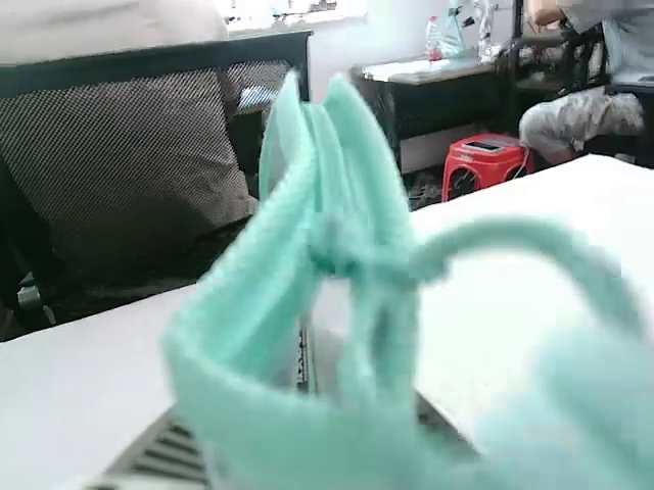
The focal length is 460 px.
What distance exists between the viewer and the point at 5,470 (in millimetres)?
283
